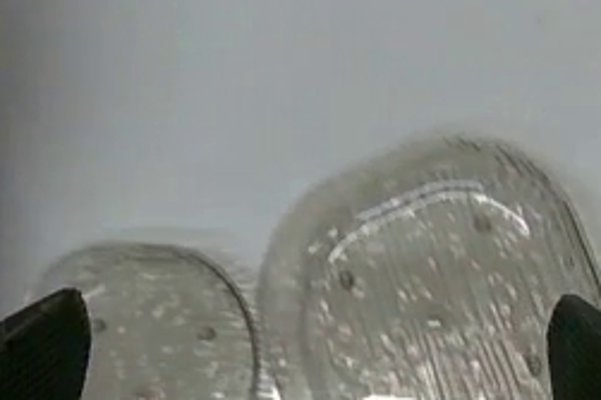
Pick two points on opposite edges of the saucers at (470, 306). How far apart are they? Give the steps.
Real size: about 14.7 cm
Edges: (274, 376), (595, 263)
Size in the image = sqrt((595 - 274)^2 + (376 - 263)^2) = 340 px
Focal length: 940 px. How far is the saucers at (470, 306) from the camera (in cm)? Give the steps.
Depth = focal length * real size / size in the image = 940 * 14.7 / 340 = 40.6 cm
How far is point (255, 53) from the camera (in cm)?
46.2
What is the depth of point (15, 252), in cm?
49.1
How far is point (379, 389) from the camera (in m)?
0.40
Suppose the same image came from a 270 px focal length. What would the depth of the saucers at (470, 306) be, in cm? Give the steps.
Depth = focal length * real size / size in the image = 270 * 14.7 / 340 = 11.7 cm
